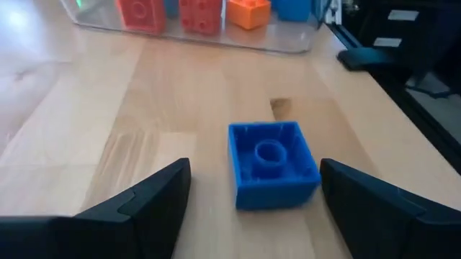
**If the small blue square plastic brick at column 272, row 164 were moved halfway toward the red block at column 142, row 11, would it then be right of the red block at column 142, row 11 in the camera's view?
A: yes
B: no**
A

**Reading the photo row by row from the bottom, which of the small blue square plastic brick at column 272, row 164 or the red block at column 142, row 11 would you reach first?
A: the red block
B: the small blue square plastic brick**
B

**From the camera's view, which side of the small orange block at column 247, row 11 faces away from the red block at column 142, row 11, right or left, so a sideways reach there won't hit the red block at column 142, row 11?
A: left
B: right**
B

